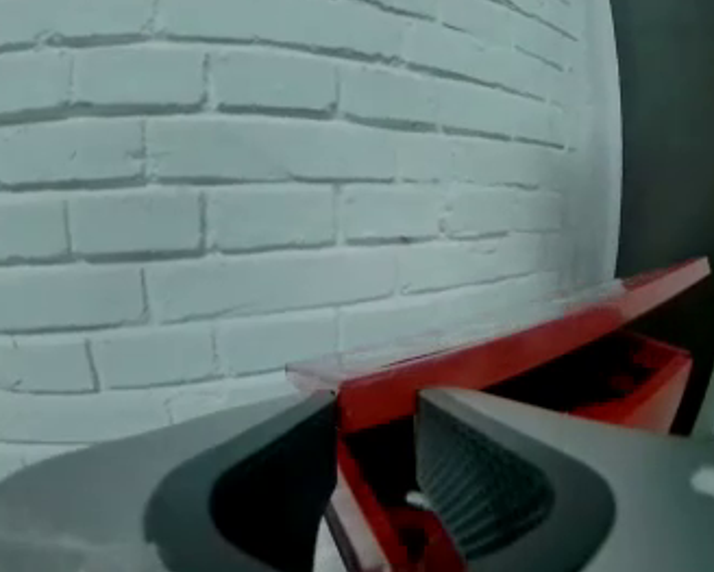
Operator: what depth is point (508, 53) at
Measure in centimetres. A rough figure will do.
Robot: 33 cm
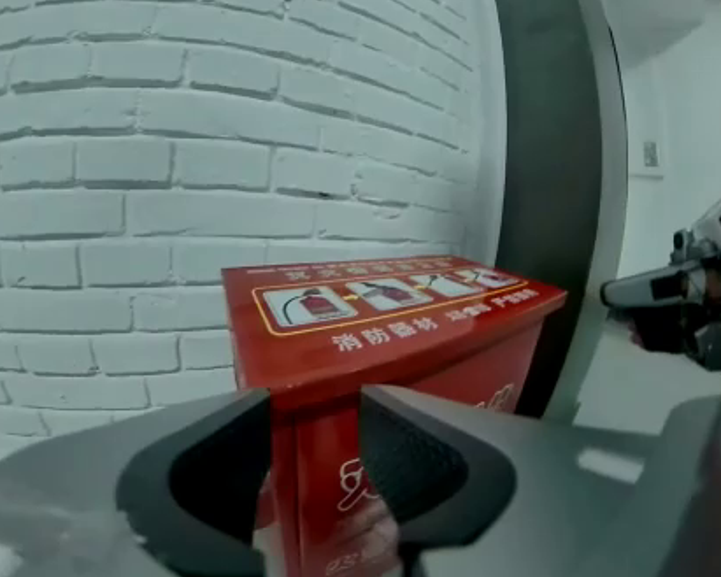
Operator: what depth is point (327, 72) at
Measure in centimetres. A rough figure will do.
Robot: 30 cm
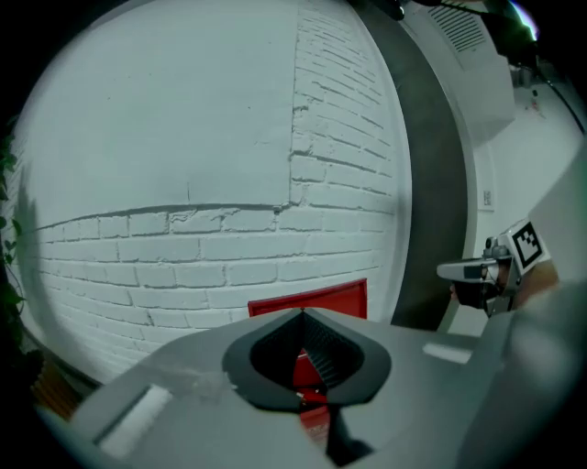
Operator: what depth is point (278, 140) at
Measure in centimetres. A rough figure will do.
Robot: 28 cm
